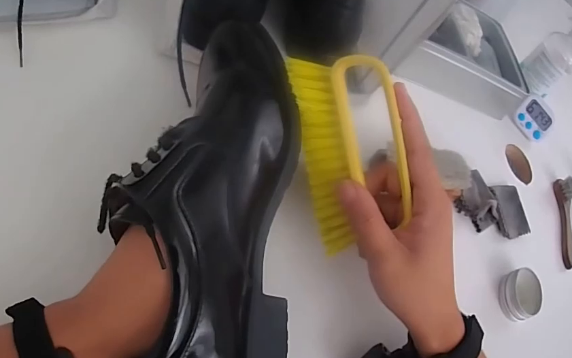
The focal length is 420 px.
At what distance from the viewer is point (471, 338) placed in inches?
10.90

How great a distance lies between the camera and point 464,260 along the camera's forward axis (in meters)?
0.422

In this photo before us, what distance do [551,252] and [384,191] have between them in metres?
0.339

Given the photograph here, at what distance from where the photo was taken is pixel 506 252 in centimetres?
43.6

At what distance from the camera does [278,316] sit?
24.3 centimetres

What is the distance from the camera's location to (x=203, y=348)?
221mm

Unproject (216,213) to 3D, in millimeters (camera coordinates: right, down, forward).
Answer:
(-37, 18, 222)

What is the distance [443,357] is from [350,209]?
13.2 centimetres

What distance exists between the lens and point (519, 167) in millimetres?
532

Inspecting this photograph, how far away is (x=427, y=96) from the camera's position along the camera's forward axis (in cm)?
51.5

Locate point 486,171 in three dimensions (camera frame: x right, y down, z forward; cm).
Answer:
(26.2, -1.5, 49.6)

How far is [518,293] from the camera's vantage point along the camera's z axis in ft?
1.340

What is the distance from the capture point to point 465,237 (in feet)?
1.423

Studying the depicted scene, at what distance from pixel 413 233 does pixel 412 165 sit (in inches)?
1.76

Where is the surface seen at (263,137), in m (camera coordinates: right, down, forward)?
(-0.014, -0.026, 0.262)
